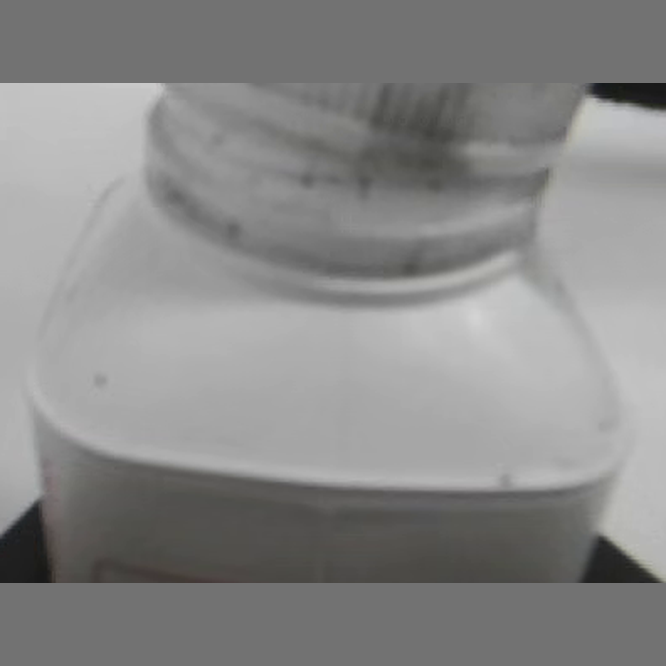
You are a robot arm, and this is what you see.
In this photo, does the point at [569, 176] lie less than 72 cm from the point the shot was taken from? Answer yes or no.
Yes.
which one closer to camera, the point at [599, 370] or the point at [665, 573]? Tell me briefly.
The closer one is the point at [665, 573].
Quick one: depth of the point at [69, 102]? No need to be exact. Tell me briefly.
34 cm from the camera.
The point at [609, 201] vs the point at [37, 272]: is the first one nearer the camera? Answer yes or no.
No.
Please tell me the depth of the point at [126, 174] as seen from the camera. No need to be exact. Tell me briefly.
Approximately 30 cm.
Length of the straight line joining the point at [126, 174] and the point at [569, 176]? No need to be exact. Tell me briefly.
~19 cm
